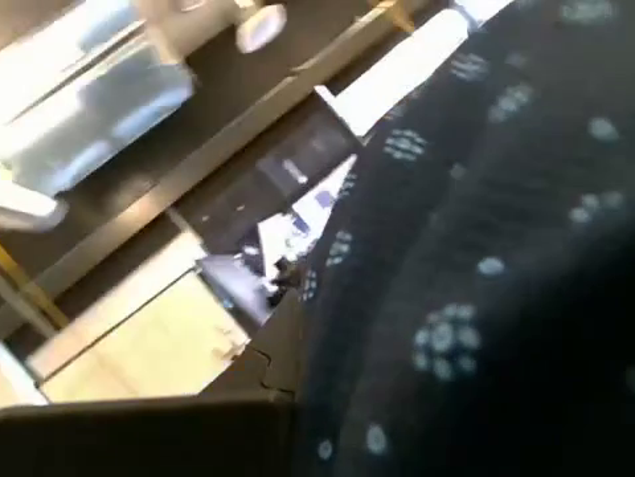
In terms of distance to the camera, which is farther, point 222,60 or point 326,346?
point 222,60

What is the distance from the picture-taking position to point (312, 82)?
10.656 ft

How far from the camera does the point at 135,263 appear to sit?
318.7cm

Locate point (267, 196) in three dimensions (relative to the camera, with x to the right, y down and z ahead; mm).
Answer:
(-375, -314, 3245)

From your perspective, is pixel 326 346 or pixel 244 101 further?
pixel 244 101

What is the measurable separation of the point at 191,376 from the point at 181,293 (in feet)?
1.85

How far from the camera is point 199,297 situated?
298.2 centimetres

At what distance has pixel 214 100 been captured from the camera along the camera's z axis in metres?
3.17

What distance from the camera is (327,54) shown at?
3.25m

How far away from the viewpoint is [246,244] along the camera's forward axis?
10.557 ft

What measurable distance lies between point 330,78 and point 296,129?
1.501 feet

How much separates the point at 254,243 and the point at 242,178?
50.3 cm

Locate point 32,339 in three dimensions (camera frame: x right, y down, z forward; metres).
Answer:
(-2.037, 0.724, 3.026)

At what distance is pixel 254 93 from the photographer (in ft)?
10.48

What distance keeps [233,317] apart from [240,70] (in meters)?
1.81

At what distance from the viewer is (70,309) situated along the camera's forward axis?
311.0 cm

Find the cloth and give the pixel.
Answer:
(454,305)

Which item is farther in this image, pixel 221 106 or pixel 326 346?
pixel 221 106
